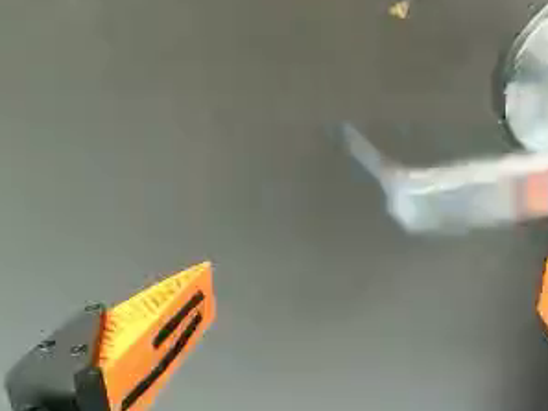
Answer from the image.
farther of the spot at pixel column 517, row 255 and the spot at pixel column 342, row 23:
spot at pixel column 517, row 255
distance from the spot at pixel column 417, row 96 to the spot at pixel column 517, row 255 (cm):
10.6
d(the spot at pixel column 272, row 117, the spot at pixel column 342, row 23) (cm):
4.8
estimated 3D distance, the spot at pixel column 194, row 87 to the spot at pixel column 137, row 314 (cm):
8.5
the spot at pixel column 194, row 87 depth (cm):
17.9
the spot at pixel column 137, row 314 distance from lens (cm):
15.3
